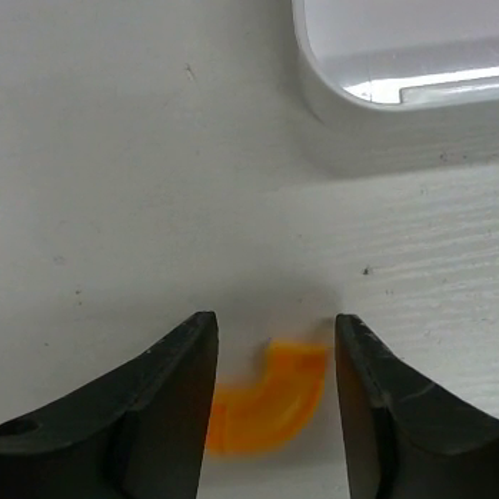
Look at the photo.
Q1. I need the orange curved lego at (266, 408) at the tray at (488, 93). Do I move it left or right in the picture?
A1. Right.

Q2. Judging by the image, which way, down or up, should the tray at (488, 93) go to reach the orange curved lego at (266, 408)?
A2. Down.

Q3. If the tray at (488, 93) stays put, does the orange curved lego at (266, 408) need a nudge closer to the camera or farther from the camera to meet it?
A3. Closer.

